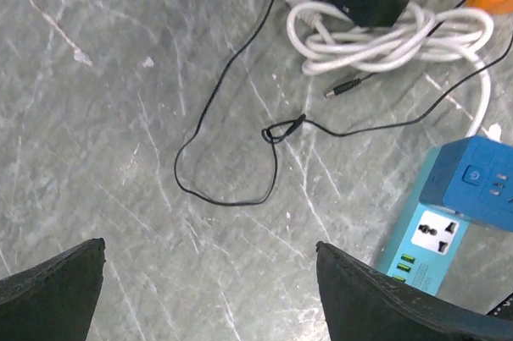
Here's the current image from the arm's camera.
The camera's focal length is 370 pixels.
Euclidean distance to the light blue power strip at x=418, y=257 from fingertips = 27.1 cm.
